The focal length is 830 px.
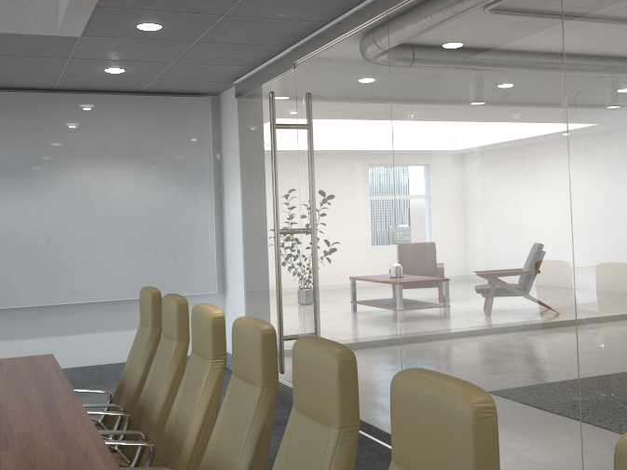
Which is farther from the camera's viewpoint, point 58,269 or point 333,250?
point 58,269

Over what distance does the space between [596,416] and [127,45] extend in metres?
5.40

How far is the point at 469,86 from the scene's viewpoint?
506 cm

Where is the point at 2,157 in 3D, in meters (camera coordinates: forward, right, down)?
(9.61, -3.55, -0.89)

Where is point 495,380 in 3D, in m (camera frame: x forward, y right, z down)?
(4.95, 1.09, 0.87)

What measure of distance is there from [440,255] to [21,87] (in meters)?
6.20

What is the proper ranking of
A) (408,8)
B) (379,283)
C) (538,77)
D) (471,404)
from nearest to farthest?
(471,404) → (538,77) → (408,8) → (379,283)

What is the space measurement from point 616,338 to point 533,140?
1.18 m

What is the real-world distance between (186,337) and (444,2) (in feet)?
8.76

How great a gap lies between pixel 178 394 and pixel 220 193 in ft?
21.1

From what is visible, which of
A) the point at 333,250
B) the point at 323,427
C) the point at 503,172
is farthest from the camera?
the point at 333,250

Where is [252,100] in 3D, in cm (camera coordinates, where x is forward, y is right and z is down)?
(921, -67, -150)

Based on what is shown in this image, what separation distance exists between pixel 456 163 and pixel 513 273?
2.92 ft

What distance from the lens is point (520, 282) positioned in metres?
4.66

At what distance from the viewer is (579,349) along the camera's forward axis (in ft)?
13.8

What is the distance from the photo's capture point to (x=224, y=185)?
10.5 meters

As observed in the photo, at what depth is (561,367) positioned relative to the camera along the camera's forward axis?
4.35 m

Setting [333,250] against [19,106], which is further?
[19,106]

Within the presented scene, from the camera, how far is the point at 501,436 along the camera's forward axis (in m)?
4.91

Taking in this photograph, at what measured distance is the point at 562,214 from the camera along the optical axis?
14.0 ft

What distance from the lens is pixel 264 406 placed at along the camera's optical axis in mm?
3386

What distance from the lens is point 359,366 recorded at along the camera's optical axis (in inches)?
268

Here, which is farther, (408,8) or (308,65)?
(308,65)
